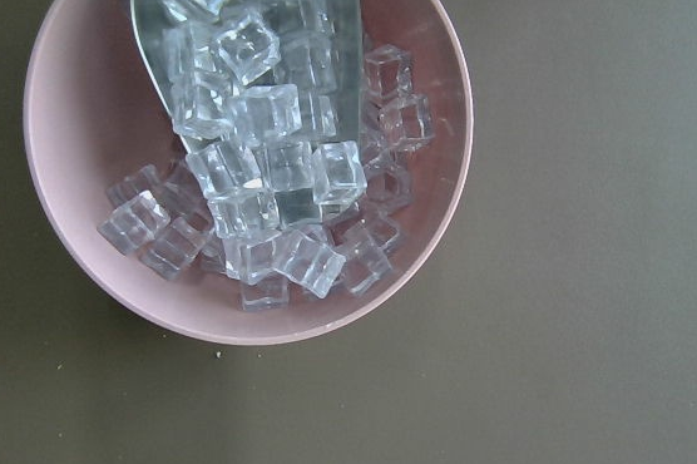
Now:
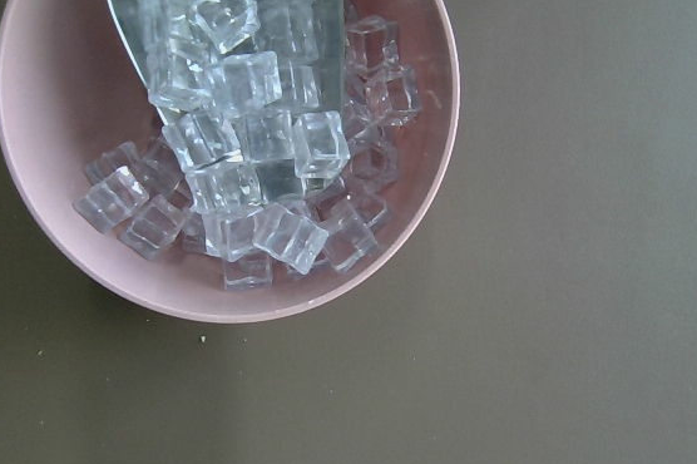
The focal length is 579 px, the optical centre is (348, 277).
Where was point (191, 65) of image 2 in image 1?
[215, 98]
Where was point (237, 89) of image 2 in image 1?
[259, 120]
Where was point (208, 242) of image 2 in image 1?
[228, 265]
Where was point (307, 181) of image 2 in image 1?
[324, 206]
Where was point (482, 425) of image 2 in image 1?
[488, 439]
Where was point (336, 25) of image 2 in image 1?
[354, 57]
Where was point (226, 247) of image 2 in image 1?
[245, 270]
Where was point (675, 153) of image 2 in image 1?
[678, 176]
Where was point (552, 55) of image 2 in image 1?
[559, 81]
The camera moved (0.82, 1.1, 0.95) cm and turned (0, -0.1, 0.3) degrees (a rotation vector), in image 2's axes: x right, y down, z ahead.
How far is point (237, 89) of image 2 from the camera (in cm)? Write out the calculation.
Match in image 1: (259, 120)
Lens distortion: small
With the camera's turn undone = (259, 120) rotated by (0, 0.1, -0.3) degrees = (259, 121)
Shift in y = 121 - 89 = 32 px
Pixels from centre = 121 - 277 = -156 px
Depth = (focal length · move down - pixels from centre · move ahead) / shift = (579 · 1.1 - (-156) · 0.95) / 32 = (636.9 - (-148.2)) / 32 = 785.1 / 32 = 24.5 cm
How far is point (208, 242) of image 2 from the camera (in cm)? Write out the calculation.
Match in image 1: (228, 265)
Lens distortion: small
With the camera's turn undone = (228, 265) rotated by (0, 0.1, -0.3) degrees = (229, 266)
Shift in y = 266 - 242 = 24 px
Pixels from centre = 266 - 277 = -11 px
Depth = (focal length · move down - pixels from centre · move ahead) / shift = (579 · 1.1 - (-11) · 0.95) / 24 = (636.9 - (-10.45)) / 24 = 647.35 / 24 = 27.0 cm
